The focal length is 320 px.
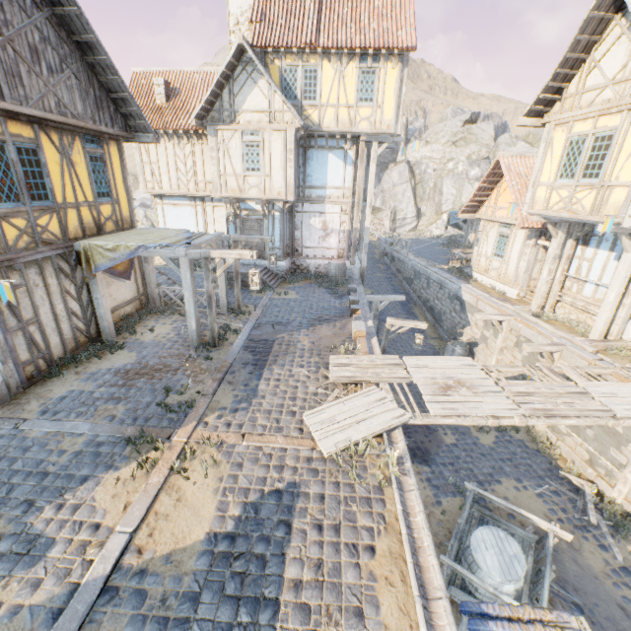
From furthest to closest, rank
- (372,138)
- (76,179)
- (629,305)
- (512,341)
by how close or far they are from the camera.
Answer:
(372,138) → (512,341) → (629,305) → (76,179)

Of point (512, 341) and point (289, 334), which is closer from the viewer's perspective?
point (289, 334)

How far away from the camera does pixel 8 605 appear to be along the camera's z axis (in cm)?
373

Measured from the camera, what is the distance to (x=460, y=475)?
31.4 ft

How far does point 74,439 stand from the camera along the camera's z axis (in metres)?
6.12

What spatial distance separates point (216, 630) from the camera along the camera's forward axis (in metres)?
3.59

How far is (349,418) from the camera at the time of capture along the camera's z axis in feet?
22.1

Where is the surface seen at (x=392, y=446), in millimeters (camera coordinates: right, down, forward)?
(1525, 2573, 6215)

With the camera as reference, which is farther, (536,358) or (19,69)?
(536,358)

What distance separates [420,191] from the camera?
48.1 metres

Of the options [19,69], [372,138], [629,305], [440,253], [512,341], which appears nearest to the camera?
[19,69]

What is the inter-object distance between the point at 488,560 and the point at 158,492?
235 inches

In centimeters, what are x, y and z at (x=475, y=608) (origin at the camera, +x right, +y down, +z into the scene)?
(205, 376, 404)

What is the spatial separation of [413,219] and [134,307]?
44294mm

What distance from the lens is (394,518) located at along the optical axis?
4.88 m

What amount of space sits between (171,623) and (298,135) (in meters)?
15.8

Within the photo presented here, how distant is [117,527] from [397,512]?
416cm

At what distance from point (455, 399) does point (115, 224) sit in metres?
11.3

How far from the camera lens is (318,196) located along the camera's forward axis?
15930 mm

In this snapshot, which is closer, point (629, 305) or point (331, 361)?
point (331, 361)

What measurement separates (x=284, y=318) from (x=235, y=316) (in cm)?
187

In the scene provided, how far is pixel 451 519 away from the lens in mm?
8312

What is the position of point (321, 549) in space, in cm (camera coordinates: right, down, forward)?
(9, 328, 443)
